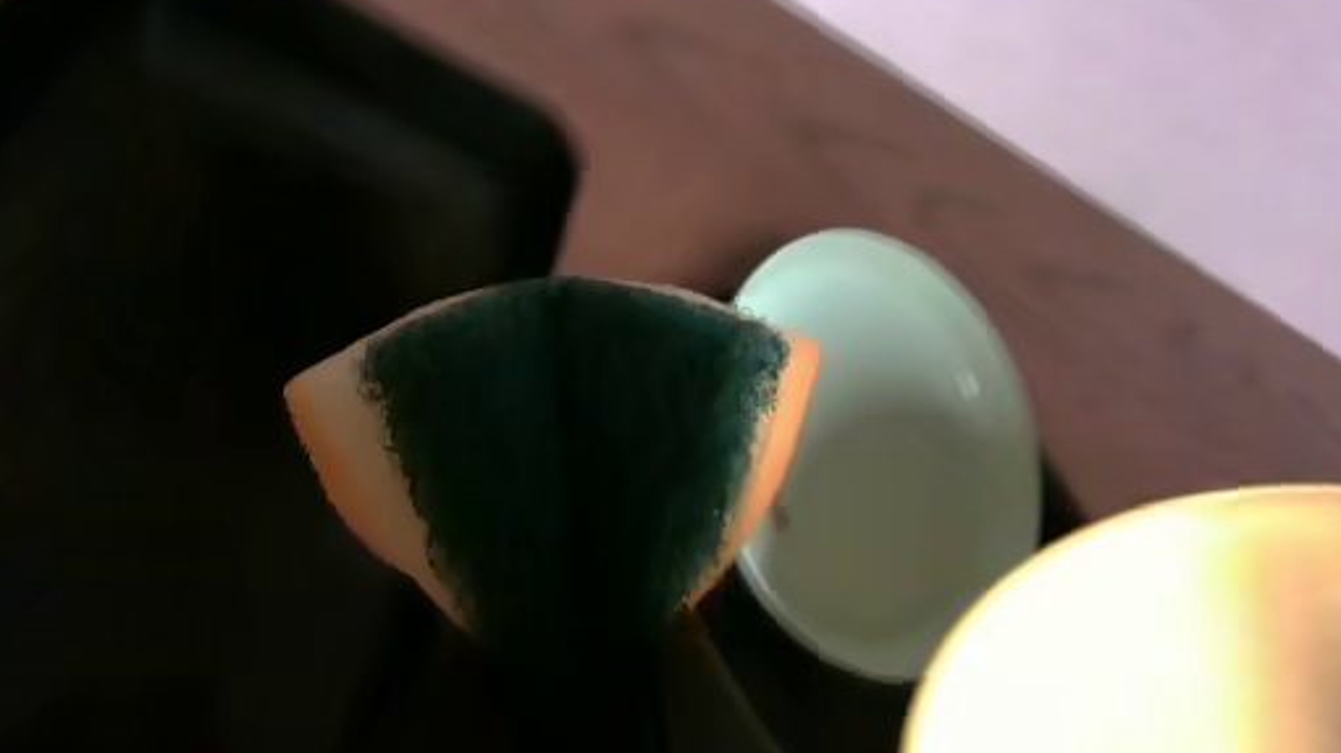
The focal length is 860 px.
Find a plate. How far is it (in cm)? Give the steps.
Pixel: (901, 526)
Edges: (885, 236), (889, 680)
Size in pixels = sqrt((889 - 885)**2 + (680 - 236)**2) = 444 px
Real size ~ 18.5 cm
Depth = focal length * real size / size in pixels = 860 * 18.5 / 444 = 35.8 cm
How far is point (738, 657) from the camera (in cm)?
31.7
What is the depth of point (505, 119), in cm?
33.0
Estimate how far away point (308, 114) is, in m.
0.323
